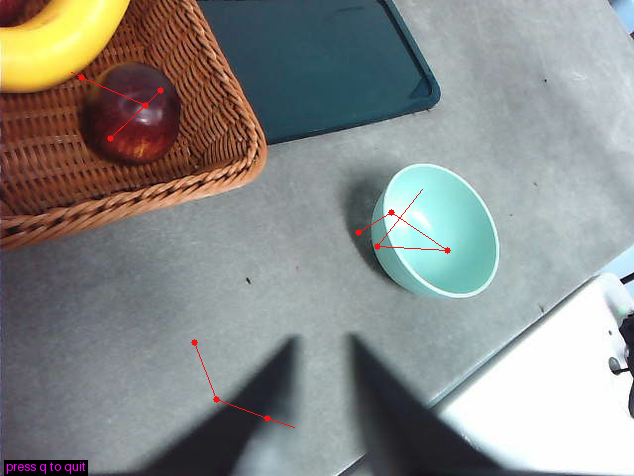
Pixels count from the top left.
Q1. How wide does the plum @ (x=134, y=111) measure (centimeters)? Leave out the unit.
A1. 6.0

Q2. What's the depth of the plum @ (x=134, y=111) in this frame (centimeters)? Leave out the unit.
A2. 27.6

